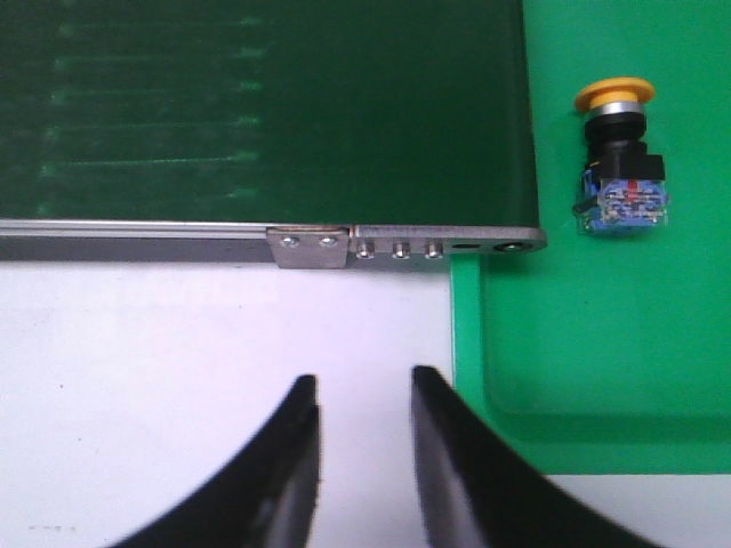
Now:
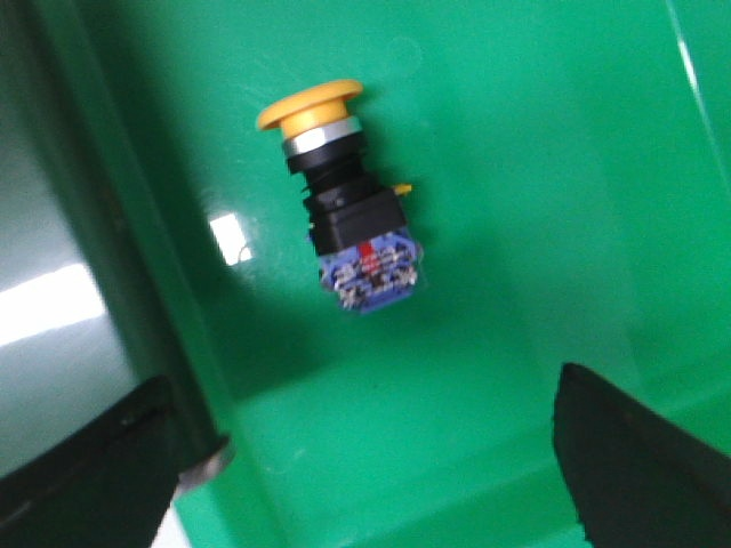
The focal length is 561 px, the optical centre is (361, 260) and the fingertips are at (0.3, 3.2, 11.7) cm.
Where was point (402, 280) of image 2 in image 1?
[648, 216]
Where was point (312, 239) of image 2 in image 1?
[594, 169]
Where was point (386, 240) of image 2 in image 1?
[648, 185]
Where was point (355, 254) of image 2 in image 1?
[626, 184]
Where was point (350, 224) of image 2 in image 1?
[627, 165]
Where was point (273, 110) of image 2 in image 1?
[594, 84]
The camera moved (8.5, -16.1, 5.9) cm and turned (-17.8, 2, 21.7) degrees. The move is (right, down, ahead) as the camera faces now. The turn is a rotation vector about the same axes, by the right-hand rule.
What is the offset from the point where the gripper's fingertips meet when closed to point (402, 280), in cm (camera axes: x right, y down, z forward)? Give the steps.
Match in image 1: (648, 216)
Lens distortion: small
Without the rotation = (648, 216) rotated by (17.8, -2, -21.7) degrees = (579, -77)
Disparity in y = -77 − 280 = -357 px
Pixels from centre = -77 − 260 = -337 px
Depth = (focal length × move down − pixels from centre × move ahead) / disparity = (561 × (-16.1) − (-337) × 5.9) / (-357) = (-9032.1 − (-1988.3)) / (-357) = -7043.8 / (-357) = 19.7 cm
Right of the camera = (x − centre x) × depth / focal length = (402 − 361) × 19.7 / 561 = 1.4 cm
Down from the camera = (y − centre y) × depth / focal length = (280 − 260) × 19.7 / 561 = 0.7 cm
From the fingertips = (right, down, depth) − fingertips = (1.4, 0.7, 19.7) − (0.3, 3.2, 11.7) = (1.1, -2.5, 8.0) cm
Between the fingers? no
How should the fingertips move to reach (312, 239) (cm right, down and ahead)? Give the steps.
Match in image 1: (594, 169)
Lens distortion: small
Without the rotation = (594, 169) rotated by (17.8, -2, -21.7) degrees = (510, -110)
Disparity in y = -110 − 239 = -349 px
Pixels from centre = -110 − 260 = -370 px
Depth = (focal length × move down − pixels from centre × move ahead) / disparity = (561 × (-16.1) − (-370) × 5.9) / (-349) = (-9032.1 − (-2183)) / (-349) = -6849.1 / (-349) = 19.6 cm
Right of the camera = (x − centre x) × depth / focal length = (312 − 361) × 19.6 / 561 = -1.7 cm
Down from the camera = (y − centre y) × depth / focal length = (239 − 260) × 19.6 / 561 = -0.7 cm
From the fingertips = (right, down, depth) − fingertips = (-1.7, -0.7, 19.6) − (0.3, 3.2, 11.7) = (-2.0, -3.9, 7.9) cm
Between the fingers? no
